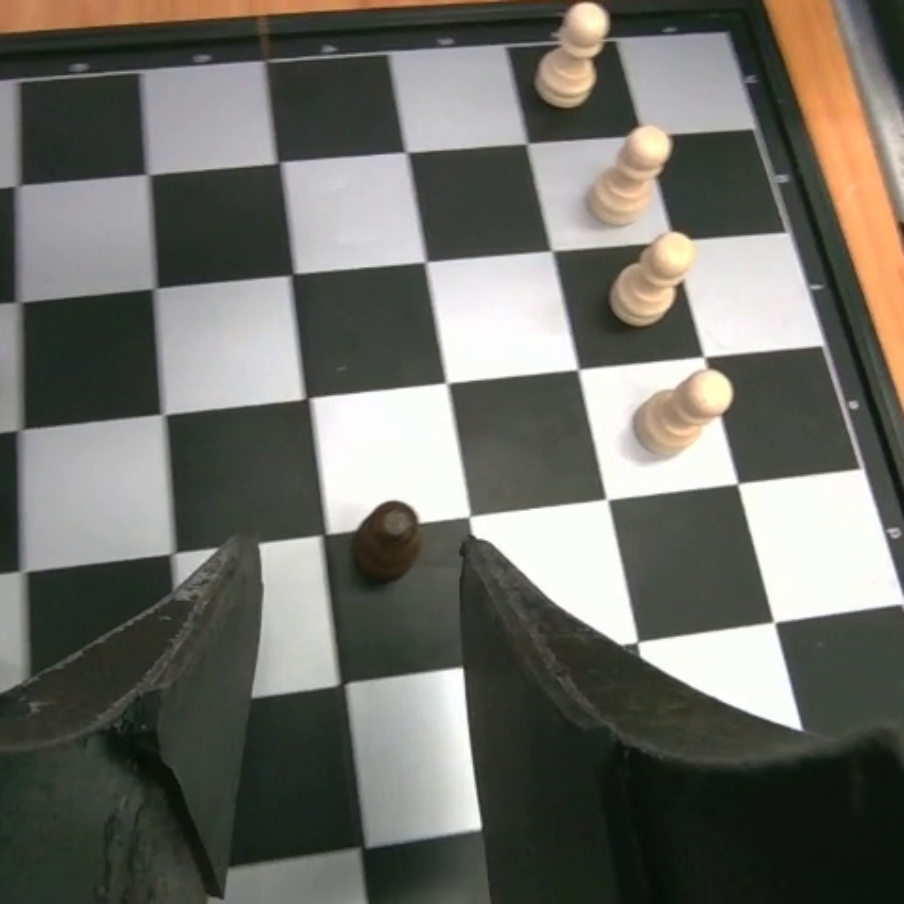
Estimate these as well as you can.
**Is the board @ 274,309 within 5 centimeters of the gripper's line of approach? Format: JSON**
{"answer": true}

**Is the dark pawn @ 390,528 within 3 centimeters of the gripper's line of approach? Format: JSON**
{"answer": true}

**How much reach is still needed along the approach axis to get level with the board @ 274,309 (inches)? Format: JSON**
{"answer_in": 3.4}

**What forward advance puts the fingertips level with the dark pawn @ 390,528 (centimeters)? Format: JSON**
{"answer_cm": 1.7}

